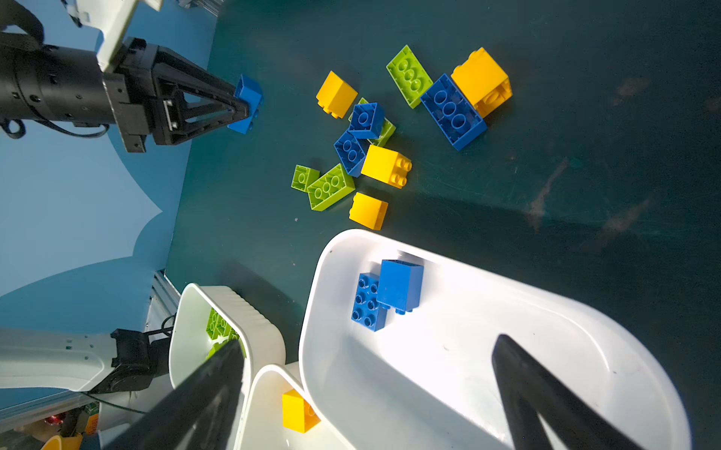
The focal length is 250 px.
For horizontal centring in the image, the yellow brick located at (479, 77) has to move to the left.
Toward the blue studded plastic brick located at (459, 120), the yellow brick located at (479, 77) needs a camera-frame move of 0.9 cm left, 2.8 cm down and 2.2 cm forward.
